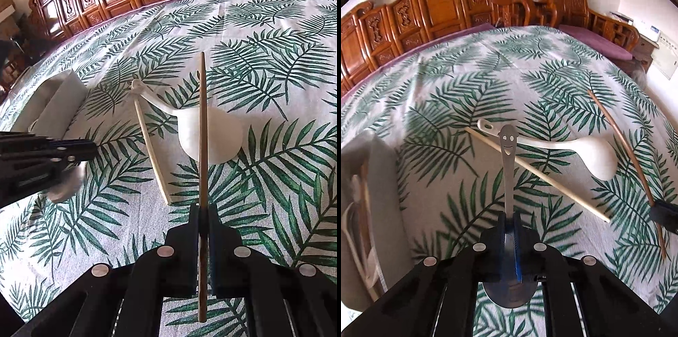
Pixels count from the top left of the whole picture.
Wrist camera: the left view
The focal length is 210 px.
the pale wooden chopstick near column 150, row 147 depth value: 21.2 cm
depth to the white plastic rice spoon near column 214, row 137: 17.1 cm
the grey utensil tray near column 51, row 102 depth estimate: 27.3 cm
